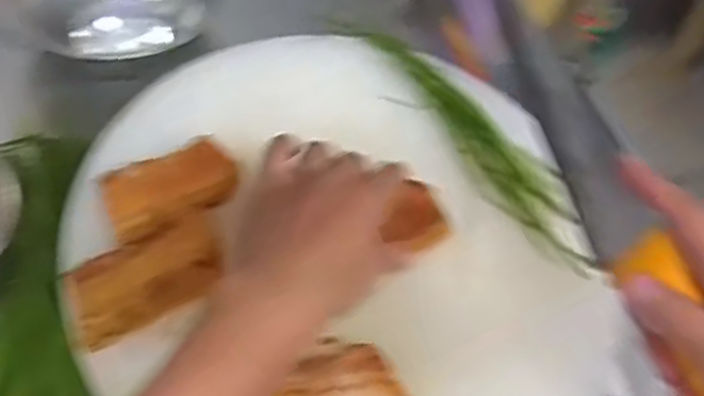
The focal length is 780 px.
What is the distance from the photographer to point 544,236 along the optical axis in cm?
54.8

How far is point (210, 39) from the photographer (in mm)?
712

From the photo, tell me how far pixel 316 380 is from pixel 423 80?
0.845 ft

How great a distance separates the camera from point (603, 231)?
1.459 feet

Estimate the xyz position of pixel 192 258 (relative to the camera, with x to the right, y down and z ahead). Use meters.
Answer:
(-0.098, 0.037, 0.468)

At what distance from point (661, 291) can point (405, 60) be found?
27.7 cm

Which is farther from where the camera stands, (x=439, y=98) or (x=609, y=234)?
(x=439, y=98)

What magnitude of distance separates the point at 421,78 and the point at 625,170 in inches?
8.33

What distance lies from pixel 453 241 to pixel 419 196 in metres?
0.04

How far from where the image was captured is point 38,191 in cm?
59.4

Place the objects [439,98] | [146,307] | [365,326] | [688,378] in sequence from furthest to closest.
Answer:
[439,98], [365,326], [146,307], [688,378]

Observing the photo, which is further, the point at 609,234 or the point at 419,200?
the point at 419,200

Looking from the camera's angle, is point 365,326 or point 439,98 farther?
point 439,98

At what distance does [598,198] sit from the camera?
0.44 m

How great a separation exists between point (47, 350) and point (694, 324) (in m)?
0.40

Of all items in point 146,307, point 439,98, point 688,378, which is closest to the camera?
point 688,378

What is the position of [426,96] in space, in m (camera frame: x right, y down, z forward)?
(0.055, -0.078, 0.594)

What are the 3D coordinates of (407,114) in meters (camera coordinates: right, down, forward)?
(0.040, -0.062, 0.576)

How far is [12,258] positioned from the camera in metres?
0.54

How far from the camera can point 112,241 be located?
0.47 metres

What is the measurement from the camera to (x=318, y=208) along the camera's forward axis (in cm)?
41.4

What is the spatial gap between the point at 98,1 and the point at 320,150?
0.34 m

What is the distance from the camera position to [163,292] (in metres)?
0.45
